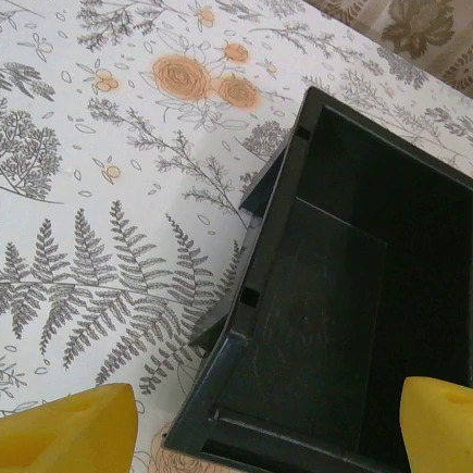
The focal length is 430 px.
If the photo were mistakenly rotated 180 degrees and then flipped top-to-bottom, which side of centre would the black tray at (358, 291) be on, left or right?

left

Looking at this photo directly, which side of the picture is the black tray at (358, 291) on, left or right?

right

